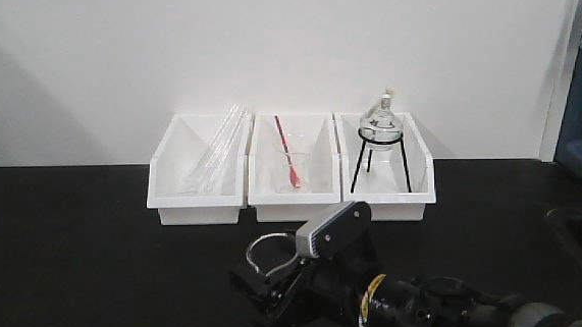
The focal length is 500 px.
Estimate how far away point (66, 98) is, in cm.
99.3
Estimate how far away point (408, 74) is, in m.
0.99
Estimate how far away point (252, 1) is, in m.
0.92
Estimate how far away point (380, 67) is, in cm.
98.1
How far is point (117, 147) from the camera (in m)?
1.04
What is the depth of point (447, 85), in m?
1.00
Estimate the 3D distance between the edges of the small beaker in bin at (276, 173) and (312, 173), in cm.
7.0
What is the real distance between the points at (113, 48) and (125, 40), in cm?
3.1
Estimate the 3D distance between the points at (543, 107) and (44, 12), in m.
0.99
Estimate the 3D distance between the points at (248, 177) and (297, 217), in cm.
11.0
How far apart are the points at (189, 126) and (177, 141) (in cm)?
3.6
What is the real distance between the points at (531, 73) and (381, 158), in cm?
34.4
